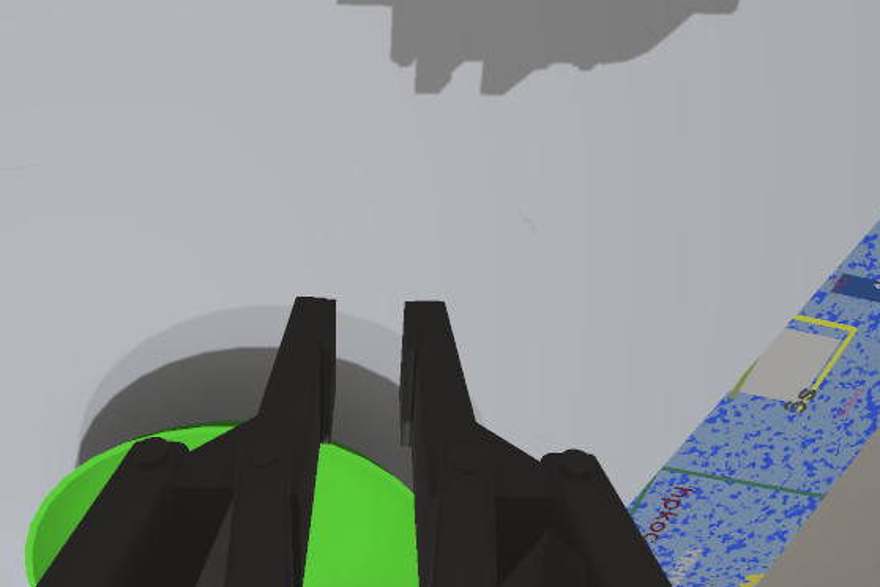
### Looking at the gripper, is point (852, 204) off to its left or its right?
right

### Would a 6 cm advance of the TCP along its approach vector fall short of point (37, 180)?
yes

### tcp to point (852, 204) along the approach axis, how far
(in cm) Number only.
12

